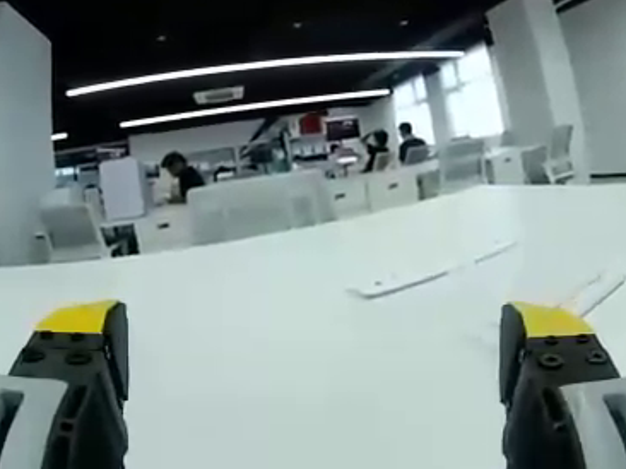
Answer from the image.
[INFO] distance camera to point (481, 74): 4.65 m
[INFO] extra camera distance point (546, 26) compared to point (553, 225): 2.61 m
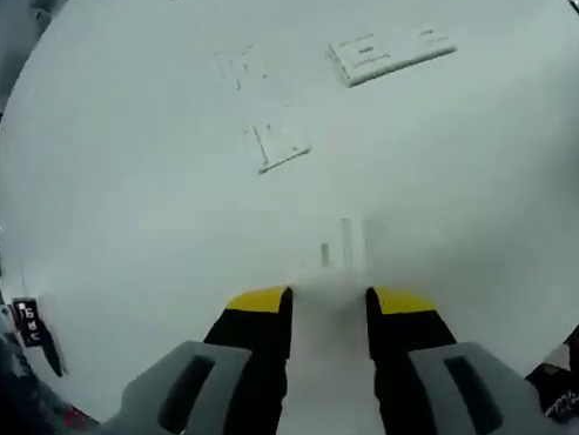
[INFO] distance camera to point (322, 94): 0.16 m
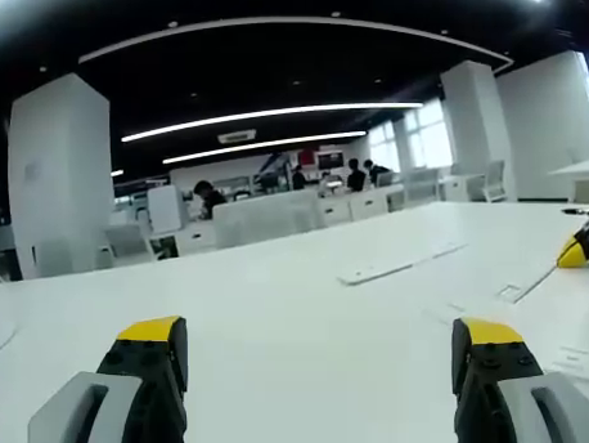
[INFO] distance camera to point (479, 83): 3.25 m
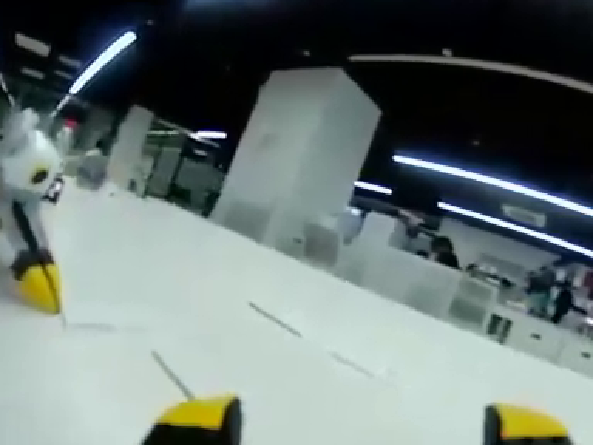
[INFO] distance camera to point (490, 258): 3.68 m
